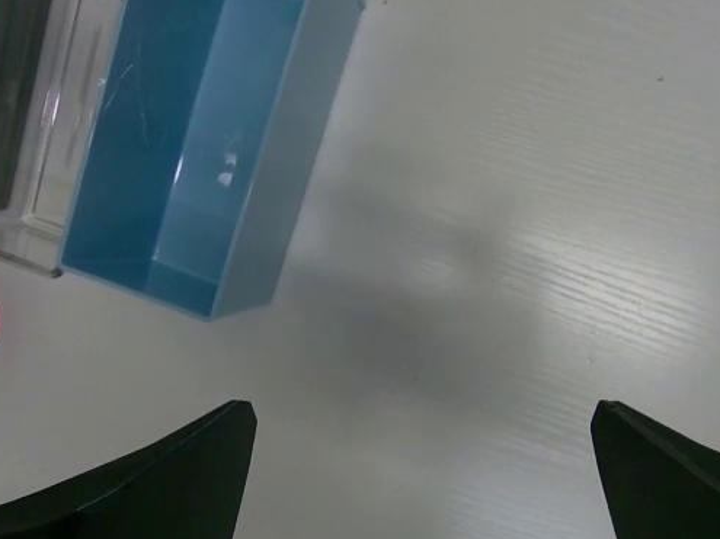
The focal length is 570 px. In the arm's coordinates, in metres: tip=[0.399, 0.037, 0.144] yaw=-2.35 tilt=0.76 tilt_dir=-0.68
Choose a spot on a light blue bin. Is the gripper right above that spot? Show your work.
Light blue bin: at (226, 69)
Where the gripper would land: (451, 341)
Error right in the image ≈ -0.115 m
Error up in the image ≈ 0.142 m
Image right, in the arm's axes = (cos(yaw), sin(yaw)) = (cos(-2.35), sin(-2.35)) = (-0.703, -0.711)
Image up, in the arm's axes = (-sin(yaw), cos(yaw)) = (0.711, -0.703)
Move = error right × image right + error up × image up = -0.115 × (-0.703, -0.711) + 0.142 × (0.711, -0.703) = (0.182, -0.018) m
Target = tip + move = (0.399, 0.037) + (0.182, -0.018) = (0.581, 0.019) m
Distance to move = √(0.182² + (-0.018)²) = 0.183 m
Lined up (within 0.02 m)? 0.183 ≥ 0.02, so no
